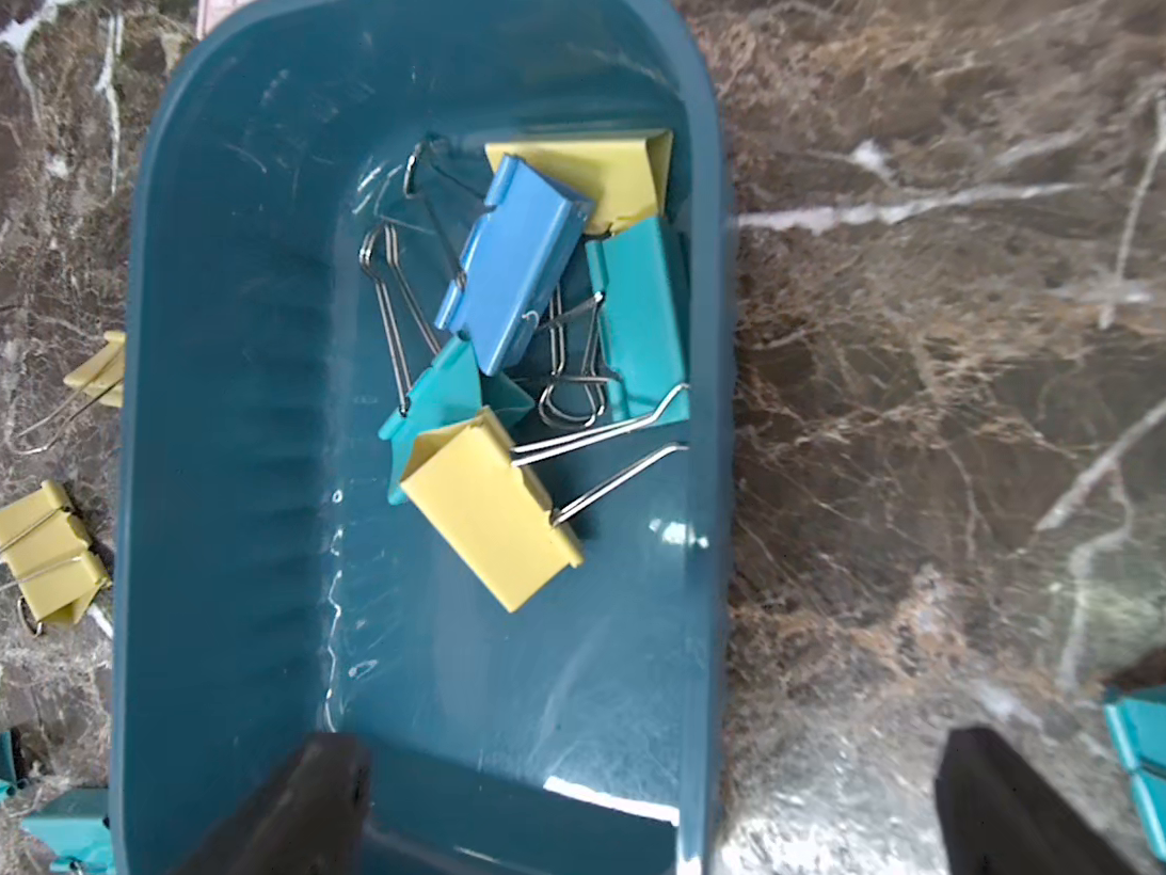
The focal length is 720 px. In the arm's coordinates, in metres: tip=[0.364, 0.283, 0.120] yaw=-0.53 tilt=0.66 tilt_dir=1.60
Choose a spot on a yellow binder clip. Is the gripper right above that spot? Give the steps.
Yellow binder clip: pixel (470, 487)
Going straight down, the gripper lands at: (726, 679)
Error right in the picture ≈ -0.080 m
Error up in the picture ≈ 0.028 m
Picture right, in the arm's axes = (cos(yaw), sin(yaw)) = (cos(-0.53), sin(-0.53)) = (0.863, -0.506)
Picture up, in the arm's axes = (-sin(yaw), cos(yaw)) = (0.506, 0.863)
Move = error right × picture right + error up × picture up = -0.080 × (0.863, -0.506) + 0.028 × (0.506, 0.863) = (-0.055, 0.065) m
Goal = tip + move = (0.364, 0.283) + (-0.055, 0.065) = (0.309, 0.348) m
Length of the move = √((-0.055)² + 0.065²) = 0.085 m
Lined up (within 0.02 m)? 0.085 ≥ 0.02, so no
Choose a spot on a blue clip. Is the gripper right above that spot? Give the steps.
Blue clip: pixel (513, 255)
Going straight down, the gripper lands at: (726, 679)
Error right in the picture ≈ -0.071 m
Error up in the picture ≈ 0.088 m
Picture right, in the arm's axes = (cos(yaw), sin(yaw)) = (cos(-0.53), sin(-0.53)) = (0.863, -0.506)
Picture up, in the arm's axes = (-sin(yaw), cos(yaw)) = (0.506, 0.863)
Move = error right × picture right + error up × picture up = -0.071 × (0.863, -0.506) + 0.088 × (0.506, 0.863) = (-0.017, 0.112) m
Goal = tip + move = (0.364, 0.283) + (-0.017, 0.112) = (0.347, 0.395) m
Length of the move = √((-0.017)² + 0.112²) = 0.113 m
Lined up (within 0.02 m)? 0.113 ≥ 0.02, so no
